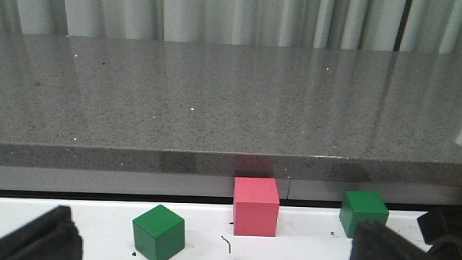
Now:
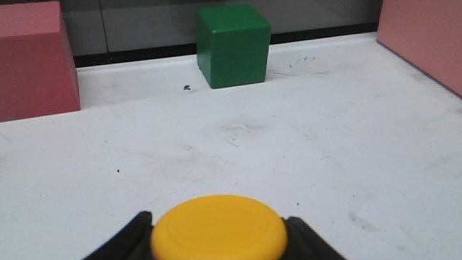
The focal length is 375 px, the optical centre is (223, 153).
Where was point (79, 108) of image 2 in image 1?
[274, 235]
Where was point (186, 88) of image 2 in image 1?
[331, 233]
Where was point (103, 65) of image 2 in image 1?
[284, 207]
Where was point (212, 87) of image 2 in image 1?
[347, 236]
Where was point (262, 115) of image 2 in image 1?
out of view
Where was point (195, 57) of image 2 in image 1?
[338, 212]
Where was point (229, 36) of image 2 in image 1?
[363, 214]
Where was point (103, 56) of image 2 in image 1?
[284, 201]
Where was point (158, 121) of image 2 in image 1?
[316, 253]
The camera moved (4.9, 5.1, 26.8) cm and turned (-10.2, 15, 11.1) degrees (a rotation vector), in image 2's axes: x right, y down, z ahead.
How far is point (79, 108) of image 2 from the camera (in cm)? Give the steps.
Match in image 1: (274, 235)
Lens distortion: small
Corrected for the turn = (274, 235) rotated by (10.2, -15, -11.1) degrees = (184, 165)
Parallax in x = 184 − 79 = 105 px
Pixels from centre = 184 − 223 = -39 px
Depth = (focal length × move right − pixels from centre × move ahead) ÷ parallax = (375 × 4.9 − (-39) × 26.8) ÷ 105 = (1837.5 − (-1045.2)) ÷ 105 = 2882.7 ÷ 105 = 27.5 cm
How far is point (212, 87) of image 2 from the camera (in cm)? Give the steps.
Match in image 1: (347, 236)
Lens distortion: small
Corrected for the turn = (347, 236) rotated by (10.2, -15, -11.1) degrees = (250, 151)
Parallax in y = 151 − 87 = 64 px
Pixels from centre = 151 − 153 = -2 px
Depth = (focal length × move down − pixels from centre × move ahead) ÷ parallax = (375 × 5.1 − (-2) × 26.8) ÷ 64 = (1912.5 − (-53.6)) ÷ 64 = 1966.1 ÷ 64 = 30.7 cm
